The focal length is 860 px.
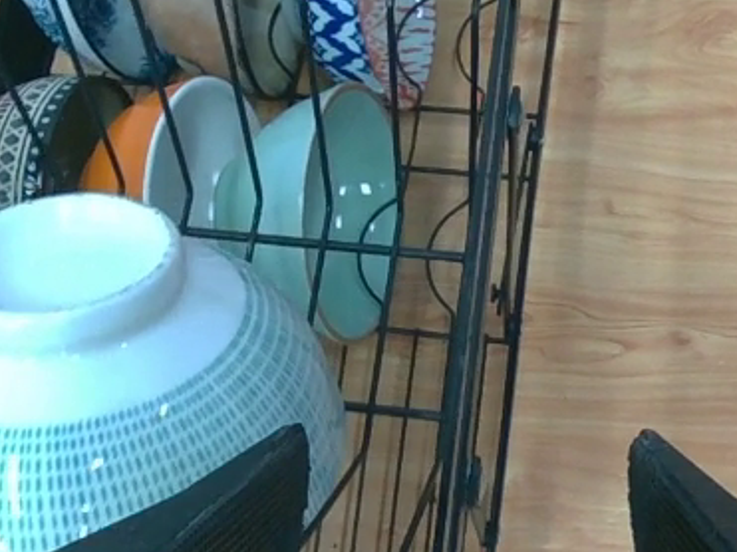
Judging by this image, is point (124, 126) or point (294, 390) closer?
point (294, 390)

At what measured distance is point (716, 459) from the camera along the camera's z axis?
1.365 feet

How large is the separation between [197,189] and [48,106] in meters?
0.073

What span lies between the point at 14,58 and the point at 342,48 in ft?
0.604

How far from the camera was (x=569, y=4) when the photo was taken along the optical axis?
0.508 metres

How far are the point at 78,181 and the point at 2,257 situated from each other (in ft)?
0.718

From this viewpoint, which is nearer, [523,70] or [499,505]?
[499,505]

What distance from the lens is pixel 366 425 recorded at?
1.400ft

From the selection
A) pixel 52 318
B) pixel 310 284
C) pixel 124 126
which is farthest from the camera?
pixel 124 126

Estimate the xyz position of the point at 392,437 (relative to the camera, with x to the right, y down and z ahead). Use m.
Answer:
(0.014, 0.085, 0.445)

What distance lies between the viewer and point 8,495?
0.565ft

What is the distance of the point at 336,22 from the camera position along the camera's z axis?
1.338 feet

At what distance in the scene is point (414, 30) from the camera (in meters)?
0.448

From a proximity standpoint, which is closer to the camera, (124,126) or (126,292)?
(126,292)

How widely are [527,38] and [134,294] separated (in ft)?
1.248

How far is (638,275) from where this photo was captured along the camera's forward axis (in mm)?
452

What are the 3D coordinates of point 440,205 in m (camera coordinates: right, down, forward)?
(0.042, -0.039, 0.482)

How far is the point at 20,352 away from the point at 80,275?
22 millimetres

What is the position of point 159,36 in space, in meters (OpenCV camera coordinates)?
(-0.094, -0.110, 0.423)

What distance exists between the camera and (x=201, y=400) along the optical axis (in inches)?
7.18

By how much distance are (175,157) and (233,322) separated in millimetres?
202

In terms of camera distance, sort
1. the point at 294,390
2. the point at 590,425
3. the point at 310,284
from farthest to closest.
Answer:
the point at 590,425, the point at 310,284, the point at 294,390

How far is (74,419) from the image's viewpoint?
0.174 m
